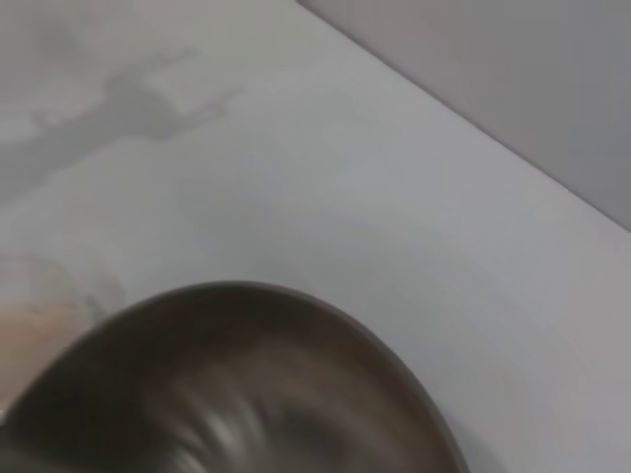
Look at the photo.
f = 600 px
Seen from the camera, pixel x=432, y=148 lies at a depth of 460 mm.
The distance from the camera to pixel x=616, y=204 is 414 mm.
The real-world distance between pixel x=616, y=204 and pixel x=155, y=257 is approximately 316 mm.
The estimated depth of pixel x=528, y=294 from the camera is 380 mm.
